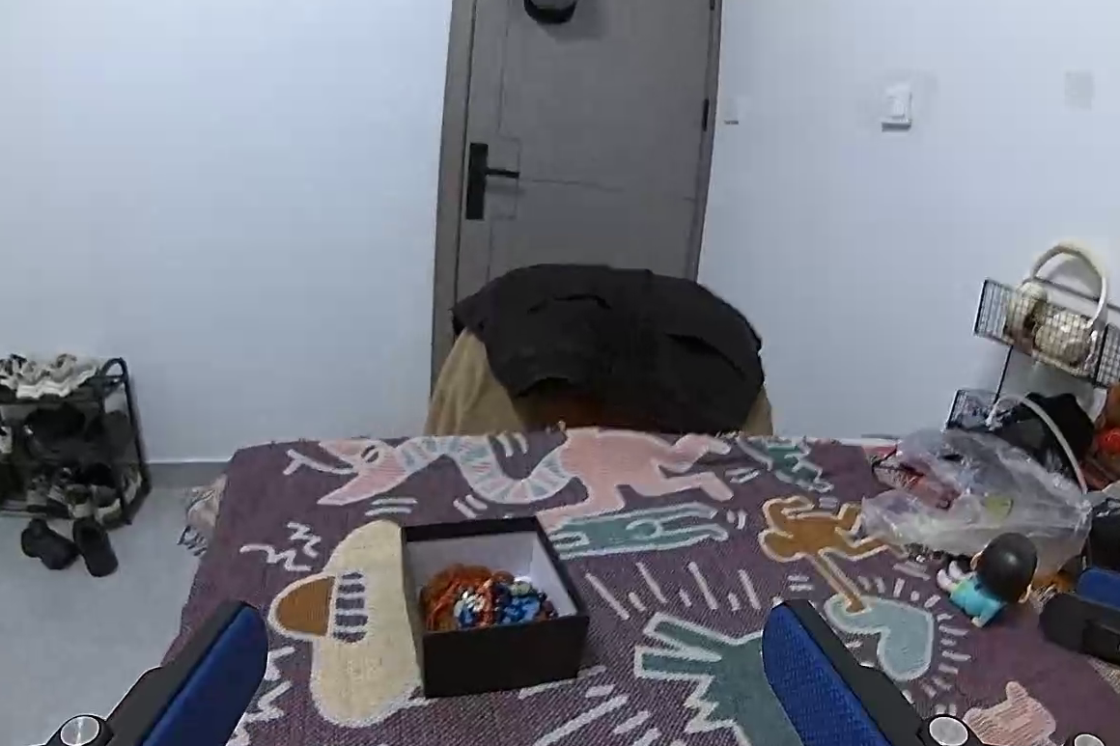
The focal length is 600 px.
the black box or the black garment @ (x=648, y=345) nearer to camera
Tell me briefly.
Answer: The black box is the nearer one.
How far is the black box @ (x=487, y=658) located from the black garment @ (x=648, y=345)? Roughly is fine. Tell me briefly.
Answer: It comes to 25 inches.
Could you tell me how long the black garment @ (x=648, y=345) is in the real world? Roughly is fine. Tell me briefly.
Answer: About 19 inches.
